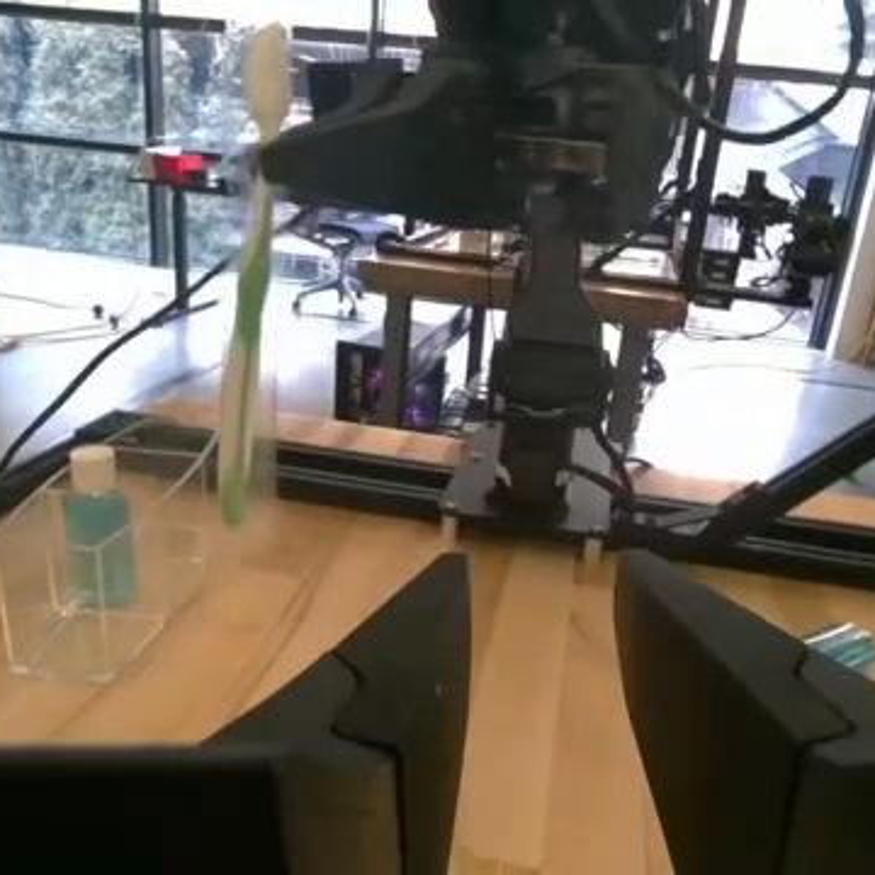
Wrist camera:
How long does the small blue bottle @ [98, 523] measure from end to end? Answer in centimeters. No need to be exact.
About 9 centimeters.
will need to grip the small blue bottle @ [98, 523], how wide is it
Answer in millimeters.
About 34 millimeters.
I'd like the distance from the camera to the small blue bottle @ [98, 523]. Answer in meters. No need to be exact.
About 0.43 meters.
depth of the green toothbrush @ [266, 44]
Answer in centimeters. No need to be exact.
About 26 centimeters.
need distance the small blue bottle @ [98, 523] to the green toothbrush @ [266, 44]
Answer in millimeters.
About 279 millimeters.
